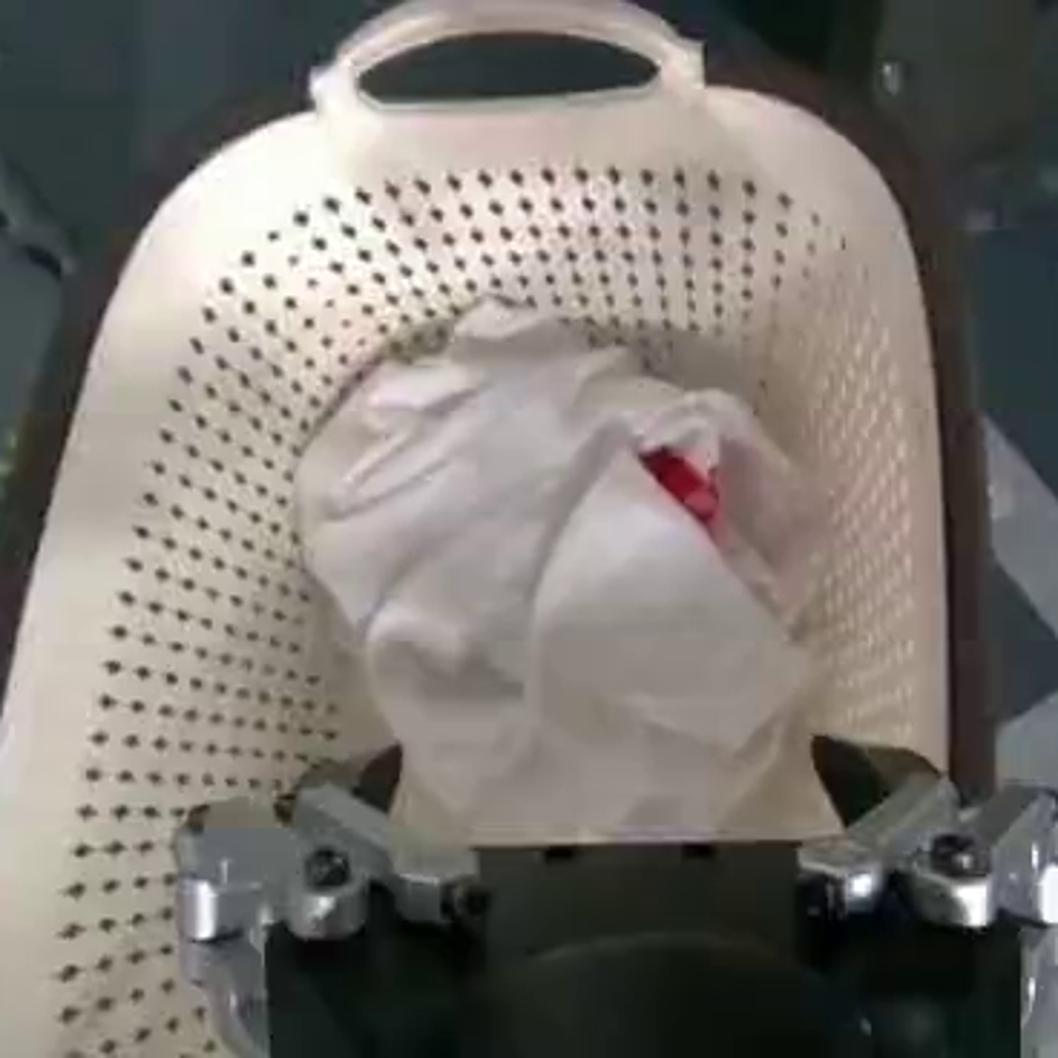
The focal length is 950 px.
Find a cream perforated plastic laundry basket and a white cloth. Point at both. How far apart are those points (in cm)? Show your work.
Cream perforated plastic laundry basket: pixel (665, 211), depth ≈ 36.2 cm
White cloth: pixel (562, 633), depth ≈ 39.2 cm
Difference in the image plane ≈ 16.9 cm
Depth difference = 39.2 − 36.2 = 3.0 cm
Distance = √(difference in the image plane² + depth difference²) = √(16.9² + 3.0²) = 17.2 cm
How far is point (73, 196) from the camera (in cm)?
66.2
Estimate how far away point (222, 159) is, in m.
0.334
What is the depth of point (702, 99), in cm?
30.7
